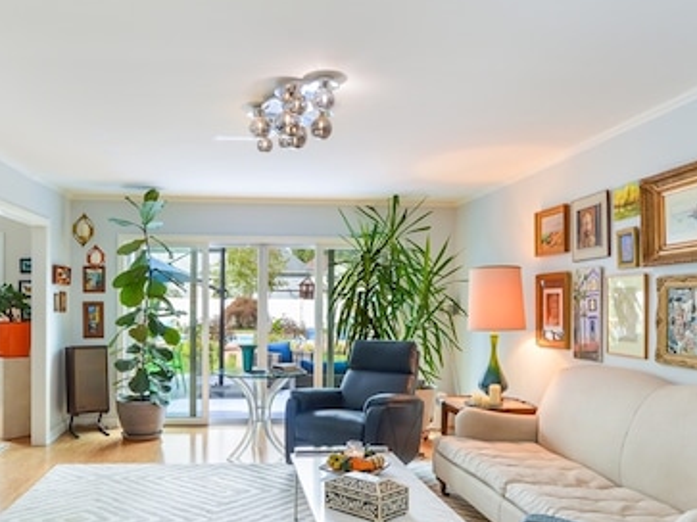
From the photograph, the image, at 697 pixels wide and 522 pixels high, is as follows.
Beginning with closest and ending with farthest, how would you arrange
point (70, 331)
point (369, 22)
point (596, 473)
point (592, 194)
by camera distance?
point (369, 22) < point (596, 473) < point (592, 194) < point (70, 331)

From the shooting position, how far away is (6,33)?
2.28 metres

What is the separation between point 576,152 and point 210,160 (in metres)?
2.57

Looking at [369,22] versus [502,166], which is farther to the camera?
[502,166]

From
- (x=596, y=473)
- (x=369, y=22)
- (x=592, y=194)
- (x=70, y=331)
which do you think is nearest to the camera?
(x=369, y=22)

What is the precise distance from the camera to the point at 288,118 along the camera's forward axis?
301 cm

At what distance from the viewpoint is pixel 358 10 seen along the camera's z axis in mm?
2266

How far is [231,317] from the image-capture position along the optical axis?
19.7 ft

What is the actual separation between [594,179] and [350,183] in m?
1.97

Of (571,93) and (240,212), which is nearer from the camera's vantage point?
(571,93)

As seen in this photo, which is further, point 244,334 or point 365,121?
point 244,334

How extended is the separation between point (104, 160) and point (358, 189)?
7.52 feet

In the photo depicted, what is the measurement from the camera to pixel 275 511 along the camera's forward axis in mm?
3449

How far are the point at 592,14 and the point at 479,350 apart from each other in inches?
150

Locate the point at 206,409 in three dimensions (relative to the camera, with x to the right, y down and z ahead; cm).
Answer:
(-146, 152, 581)

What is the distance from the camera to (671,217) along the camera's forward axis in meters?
3.45

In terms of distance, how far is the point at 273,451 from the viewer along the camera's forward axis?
4.89 metres

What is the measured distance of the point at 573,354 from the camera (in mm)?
4278

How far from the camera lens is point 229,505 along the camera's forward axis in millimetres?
3521

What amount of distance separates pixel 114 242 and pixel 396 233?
2.78m

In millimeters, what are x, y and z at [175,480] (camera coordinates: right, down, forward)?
(-1231, 1563, 3983)

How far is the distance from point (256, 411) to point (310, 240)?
198 centimetres

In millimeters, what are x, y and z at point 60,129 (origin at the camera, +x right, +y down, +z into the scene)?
(-1792, -815, 3540)
